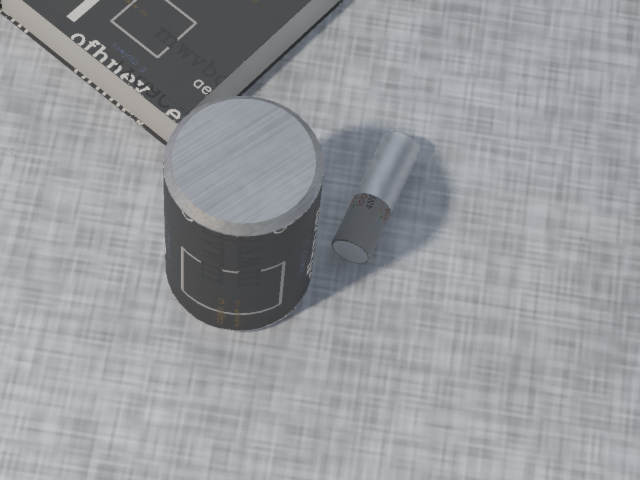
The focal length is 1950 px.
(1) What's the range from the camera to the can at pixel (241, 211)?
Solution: Close to 0.880 m.
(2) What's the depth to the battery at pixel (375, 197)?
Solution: 0.990 m or so.
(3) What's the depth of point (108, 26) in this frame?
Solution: 1.014 m from the camera.
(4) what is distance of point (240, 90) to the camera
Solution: About 1.036 m.
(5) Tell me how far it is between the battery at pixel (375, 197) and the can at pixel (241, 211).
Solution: Around 0.127 m.
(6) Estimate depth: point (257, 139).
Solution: Somewhere near 0.898 m.
